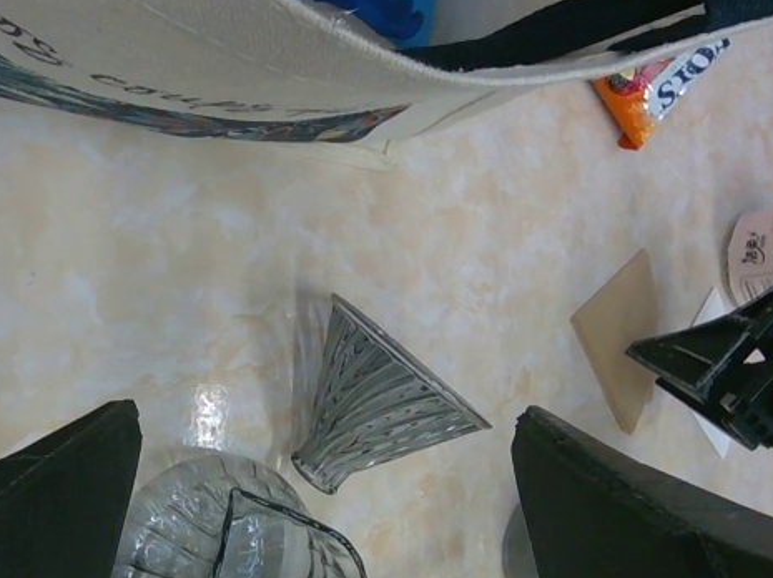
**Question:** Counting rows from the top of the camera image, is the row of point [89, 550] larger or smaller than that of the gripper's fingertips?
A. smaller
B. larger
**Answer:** B

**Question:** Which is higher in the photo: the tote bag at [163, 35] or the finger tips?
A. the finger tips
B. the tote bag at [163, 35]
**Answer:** B

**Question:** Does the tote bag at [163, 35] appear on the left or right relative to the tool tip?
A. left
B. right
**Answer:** A

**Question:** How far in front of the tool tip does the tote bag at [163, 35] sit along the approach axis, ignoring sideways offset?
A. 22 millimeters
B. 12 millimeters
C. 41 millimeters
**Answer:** C

